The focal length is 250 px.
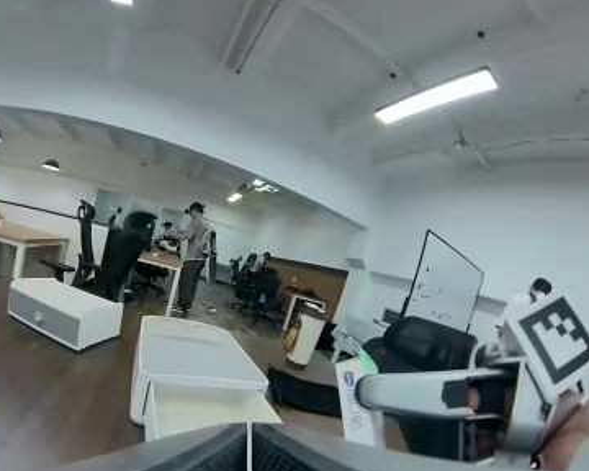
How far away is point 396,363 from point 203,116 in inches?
126.53

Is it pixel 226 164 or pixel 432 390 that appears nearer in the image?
pixel 432 390

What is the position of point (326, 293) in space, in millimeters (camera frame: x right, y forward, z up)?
(584, 4319, -1007)

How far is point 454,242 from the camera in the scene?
111.55 inches

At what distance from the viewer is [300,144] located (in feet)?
11.515

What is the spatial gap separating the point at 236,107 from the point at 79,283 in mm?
2763

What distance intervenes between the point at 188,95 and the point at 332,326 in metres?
3.723

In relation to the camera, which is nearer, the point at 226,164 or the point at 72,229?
the point at 72,229

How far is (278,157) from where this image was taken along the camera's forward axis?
3.342 m

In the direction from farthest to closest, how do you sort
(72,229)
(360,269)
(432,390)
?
(360,269) → (72,229) → (432,390)

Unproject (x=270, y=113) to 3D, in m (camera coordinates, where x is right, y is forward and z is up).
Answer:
(-0.272, 3.320, 1.659)

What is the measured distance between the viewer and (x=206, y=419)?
269 mm

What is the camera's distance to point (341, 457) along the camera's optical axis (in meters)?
0.059

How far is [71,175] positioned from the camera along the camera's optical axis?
355.4 centimetres

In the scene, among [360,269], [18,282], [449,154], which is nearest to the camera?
[18,282]

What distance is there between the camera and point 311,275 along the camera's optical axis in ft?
15.455

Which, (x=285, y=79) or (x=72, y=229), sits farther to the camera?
(x=285, y=79)

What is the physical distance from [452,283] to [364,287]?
172.4cm

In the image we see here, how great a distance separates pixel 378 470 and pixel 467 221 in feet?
11.175

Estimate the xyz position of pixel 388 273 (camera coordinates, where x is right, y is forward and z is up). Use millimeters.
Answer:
(1339, 3459, -501)

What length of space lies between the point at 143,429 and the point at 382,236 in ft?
12.927

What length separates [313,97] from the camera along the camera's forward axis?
11.291 ft

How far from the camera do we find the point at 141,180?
4.253m
